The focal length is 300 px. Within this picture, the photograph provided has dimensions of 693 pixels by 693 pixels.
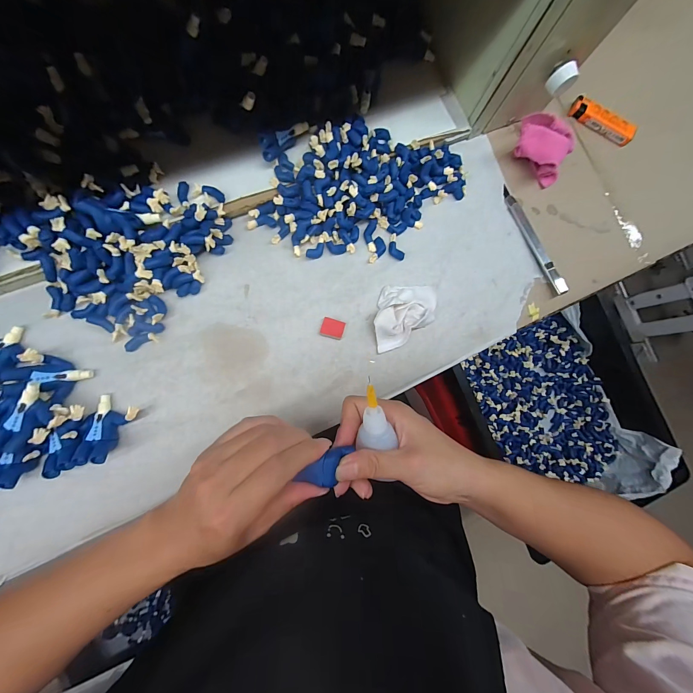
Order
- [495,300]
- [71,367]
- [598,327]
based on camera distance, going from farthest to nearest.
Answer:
[598,327]
[495,300]
[71,367]

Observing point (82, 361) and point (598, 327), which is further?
point (598, 327)

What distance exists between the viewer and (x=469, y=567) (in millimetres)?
358

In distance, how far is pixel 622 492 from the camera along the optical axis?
50.3 cm

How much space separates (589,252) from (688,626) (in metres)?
0.333

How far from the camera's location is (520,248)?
33.7 cm

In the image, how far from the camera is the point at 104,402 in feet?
0.879

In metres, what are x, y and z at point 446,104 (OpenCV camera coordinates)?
(0.107, -0.260, 0.325)

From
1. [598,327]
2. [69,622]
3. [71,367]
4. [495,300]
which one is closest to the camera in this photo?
[69,622]

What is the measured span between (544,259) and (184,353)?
384 mm

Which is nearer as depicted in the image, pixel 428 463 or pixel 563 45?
pixel 428 463

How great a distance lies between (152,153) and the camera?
0.280m

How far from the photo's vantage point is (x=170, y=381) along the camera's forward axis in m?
0.282

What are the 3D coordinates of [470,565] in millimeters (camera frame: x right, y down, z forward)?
(149, 264, 364)

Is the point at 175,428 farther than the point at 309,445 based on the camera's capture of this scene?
Yes

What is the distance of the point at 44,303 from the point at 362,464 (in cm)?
31.3

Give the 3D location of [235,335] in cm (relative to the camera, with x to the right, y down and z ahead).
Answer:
(-10.8, -1.0, 29.2)

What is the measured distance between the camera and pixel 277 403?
0.291 m

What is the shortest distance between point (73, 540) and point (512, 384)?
630 millimetres

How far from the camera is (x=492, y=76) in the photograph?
0.283 meters

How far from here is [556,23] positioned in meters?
0.241

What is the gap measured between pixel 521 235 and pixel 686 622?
1.096ft

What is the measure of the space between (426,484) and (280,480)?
0.096 metres
